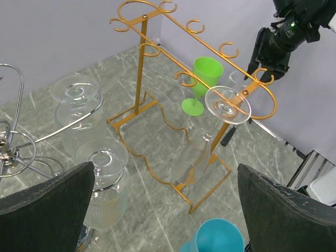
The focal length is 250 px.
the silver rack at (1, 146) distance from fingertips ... 20cm.
